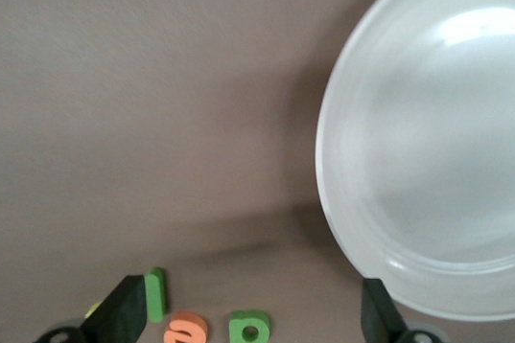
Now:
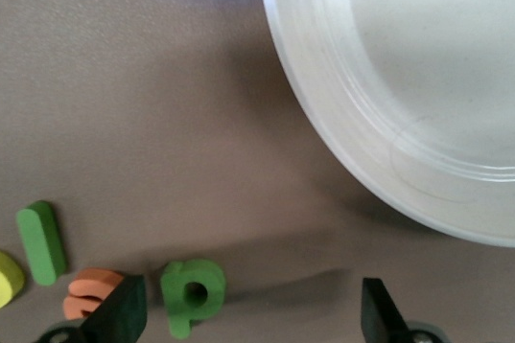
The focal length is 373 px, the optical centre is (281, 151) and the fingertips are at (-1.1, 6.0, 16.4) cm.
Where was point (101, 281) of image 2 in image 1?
[190, 321]
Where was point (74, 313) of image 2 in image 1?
[170, 342]
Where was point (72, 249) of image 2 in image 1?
[171, 298]
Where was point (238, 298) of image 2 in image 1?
[277, 337]
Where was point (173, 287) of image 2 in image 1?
[236, 329]
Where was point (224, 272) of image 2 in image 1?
[270, 319]
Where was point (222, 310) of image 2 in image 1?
out of view
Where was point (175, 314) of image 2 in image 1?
out of view
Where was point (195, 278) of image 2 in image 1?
[251, 323]
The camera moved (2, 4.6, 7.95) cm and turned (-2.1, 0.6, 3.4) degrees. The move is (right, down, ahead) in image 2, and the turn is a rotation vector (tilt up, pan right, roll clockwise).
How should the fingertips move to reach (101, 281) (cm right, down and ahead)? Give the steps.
Same point in image 1: (190, 321)
Lens distortion: small
Without the rotation = (190, 321) rotated by (2.1, -0.6, -3.4) degrees = (197, 310)
Parallax in x = 197 − 101 = 96 px
Pixels from centre = 197 − 281 = -84 px
Depth = (focal length × move right − pixels from centre × move ahead) / parallax = (373 × 2 − (-84) × 7.95) / 96 = (746 − (-667.8)) / 96 = 1413.8 / 96 = 14.7 cm
Right of the camera = (x − centre x) × depth / focal length = (101 − 281) × 14.7 / 373 = -7.1 cm
Down from the camera = (y − centre y) × depth / focal length = (281 − 151) × 14.7 / 373 = 5.1 cm
From the fingertips = (right, down, depth) − fingertips = (-7.1, 5.1, 14.7) − (-1.1, 6.0, 16.4) = (-6.0, -0.9, -1.7) cm
Would the fingertips close on that exact spot? no
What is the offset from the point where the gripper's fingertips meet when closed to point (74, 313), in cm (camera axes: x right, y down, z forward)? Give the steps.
Same point in image 1: (170, 342)
Lens distortion: small
Without the rotation = (170, 342) rotated by (2.1, -0.6, -3.4) degrees = (179, 332)
Parallax in x = 179 − 74 = 105 px
Pixels from centre = 179 − 281 = -102 px
Depth = (focal length × move right − pixels from centre × move ahead) / parallax = (373 × 2 − (-102) × 7.95) / 105 = (746 − (-810.9)) / 105 = 1556.9 / 105 = 14.8 cm
Right of the camera ≈ -8.3 cm
Down from the camera ≈ 6.6 cm
From the fingertips = (right, down, depth) − fingertips = (-8.3, 6.6, 14.8) − (-1.1, 6.0, 16.4) = (-7.2, 0.6, -1.6) cm
Would the fingertips close on that exact spot? no
